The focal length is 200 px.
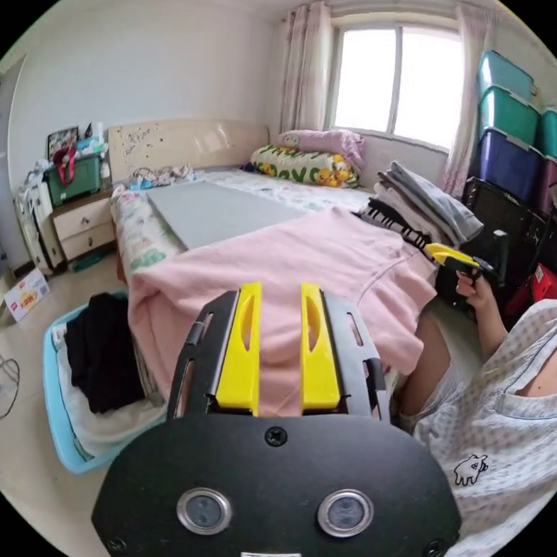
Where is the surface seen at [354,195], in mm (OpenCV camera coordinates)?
(610, -663, 1448)

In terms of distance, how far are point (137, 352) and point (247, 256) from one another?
1.568 feet

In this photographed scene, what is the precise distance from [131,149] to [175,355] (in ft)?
8.065

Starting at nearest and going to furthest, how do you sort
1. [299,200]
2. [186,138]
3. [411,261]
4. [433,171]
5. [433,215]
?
[411,261] → [433,215] → [299,200] → [433,171] → [186,138]

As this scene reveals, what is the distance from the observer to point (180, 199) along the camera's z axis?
3.282ft

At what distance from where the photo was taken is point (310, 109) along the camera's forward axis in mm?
1978

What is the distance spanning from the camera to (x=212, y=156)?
2.258 metres

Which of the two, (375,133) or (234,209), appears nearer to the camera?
(234,209)

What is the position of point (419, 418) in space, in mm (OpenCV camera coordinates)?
(501, 495, 493)

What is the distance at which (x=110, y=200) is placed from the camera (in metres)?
1.278

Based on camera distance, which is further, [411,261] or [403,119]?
[403,119]

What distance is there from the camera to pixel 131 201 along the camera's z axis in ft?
3.587

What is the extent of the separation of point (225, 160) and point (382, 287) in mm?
2782

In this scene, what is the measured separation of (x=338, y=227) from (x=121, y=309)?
0.815 meters

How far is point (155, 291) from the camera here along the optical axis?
0.343 meters

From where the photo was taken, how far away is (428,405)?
49.2cm

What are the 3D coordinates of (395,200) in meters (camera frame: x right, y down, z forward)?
(0.516, -0.345, 0.753)

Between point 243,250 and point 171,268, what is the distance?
14.9 centimetres

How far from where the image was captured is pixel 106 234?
1.383m

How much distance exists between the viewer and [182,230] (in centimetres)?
62.6

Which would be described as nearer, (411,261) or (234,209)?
(411,261)

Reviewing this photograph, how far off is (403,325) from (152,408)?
641 millimetres

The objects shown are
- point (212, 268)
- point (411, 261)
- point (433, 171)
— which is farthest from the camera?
point (433, 171)
